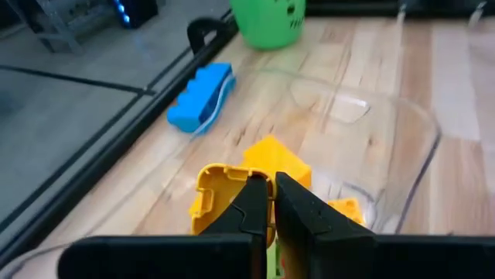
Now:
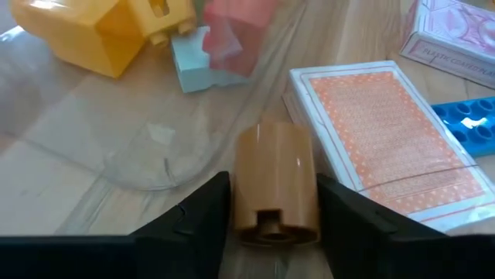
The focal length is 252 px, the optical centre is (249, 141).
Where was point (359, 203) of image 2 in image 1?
on the gripper
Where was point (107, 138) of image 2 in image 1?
out of view
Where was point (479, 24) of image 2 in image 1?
out of view
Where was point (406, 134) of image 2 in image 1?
out of view
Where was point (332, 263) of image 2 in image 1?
on the gripper
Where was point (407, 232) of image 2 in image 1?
on the gripper
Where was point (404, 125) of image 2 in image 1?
out of view
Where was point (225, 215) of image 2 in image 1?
on the gripper
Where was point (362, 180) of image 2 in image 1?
out of view
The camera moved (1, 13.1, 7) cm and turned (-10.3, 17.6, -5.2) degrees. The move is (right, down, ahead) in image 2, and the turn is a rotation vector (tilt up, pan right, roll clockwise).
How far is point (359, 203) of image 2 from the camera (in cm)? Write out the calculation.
Same point in image 1: it moves with the camera, so can't triangulate
Estimated depth ≈ 7.5 cm
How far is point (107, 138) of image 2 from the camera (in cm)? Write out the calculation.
Same point in image 1: out of view, so can't triangulate
Estimated depth ≈ 11.4 cm
